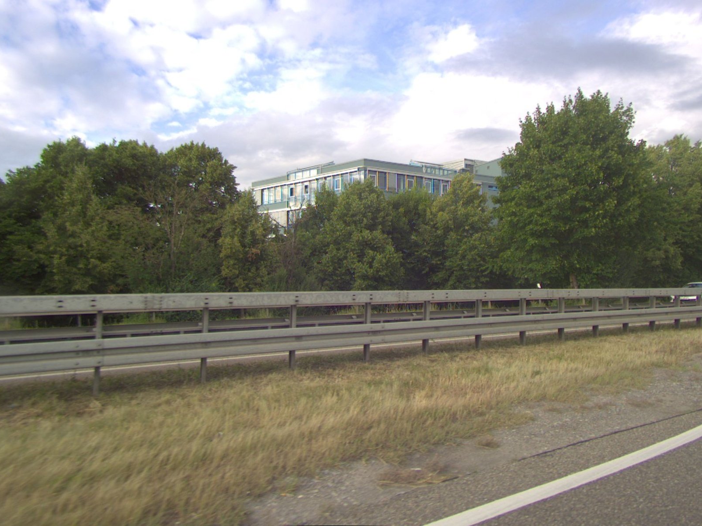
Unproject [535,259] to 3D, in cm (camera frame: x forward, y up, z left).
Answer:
(2866, 24, -1202)

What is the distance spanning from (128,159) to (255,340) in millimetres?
28788

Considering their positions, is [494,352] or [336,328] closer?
[336,328]

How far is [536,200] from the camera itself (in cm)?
2843

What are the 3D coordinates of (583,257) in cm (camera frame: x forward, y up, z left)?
(2914, 36, -1540)

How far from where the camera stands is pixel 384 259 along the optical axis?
3312cm

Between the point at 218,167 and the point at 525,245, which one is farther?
the point at 218,167

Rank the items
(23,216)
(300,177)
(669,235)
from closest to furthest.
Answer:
(23,216)
(669,235)
(300,177)

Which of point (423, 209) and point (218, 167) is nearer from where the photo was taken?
point (218, 167)

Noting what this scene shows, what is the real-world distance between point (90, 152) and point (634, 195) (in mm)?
34277

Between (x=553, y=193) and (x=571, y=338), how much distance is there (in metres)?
19.3

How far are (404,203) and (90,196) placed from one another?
87.5ft

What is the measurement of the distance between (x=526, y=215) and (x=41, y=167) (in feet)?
102

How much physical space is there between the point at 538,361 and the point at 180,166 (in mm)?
31501

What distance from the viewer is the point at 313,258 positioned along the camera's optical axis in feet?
111

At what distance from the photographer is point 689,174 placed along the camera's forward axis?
116 feet

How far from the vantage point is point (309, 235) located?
121 feet

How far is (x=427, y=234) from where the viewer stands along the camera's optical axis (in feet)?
123

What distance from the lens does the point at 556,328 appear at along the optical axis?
1006 centimetres

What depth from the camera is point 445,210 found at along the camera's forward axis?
37432 mm

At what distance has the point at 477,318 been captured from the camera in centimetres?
810

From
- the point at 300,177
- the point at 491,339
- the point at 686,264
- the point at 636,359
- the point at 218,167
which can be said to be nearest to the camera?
the point at 636,359

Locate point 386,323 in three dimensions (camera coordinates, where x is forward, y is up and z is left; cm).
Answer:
(698, -94, -58)
